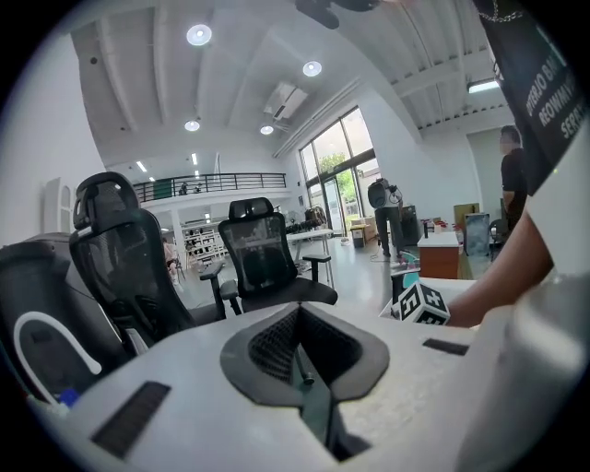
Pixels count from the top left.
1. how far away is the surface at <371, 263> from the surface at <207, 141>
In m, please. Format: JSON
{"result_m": 7.30}
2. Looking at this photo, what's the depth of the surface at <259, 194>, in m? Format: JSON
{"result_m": 5.98}
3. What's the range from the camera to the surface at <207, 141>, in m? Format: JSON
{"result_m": 4.75}
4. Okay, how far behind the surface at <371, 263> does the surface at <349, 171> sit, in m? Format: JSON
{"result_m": 2.25}
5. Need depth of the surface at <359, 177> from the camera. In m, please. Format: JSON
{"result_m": 4.36}
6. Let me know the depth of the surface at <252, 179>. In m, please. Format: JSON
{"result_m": 5.97}
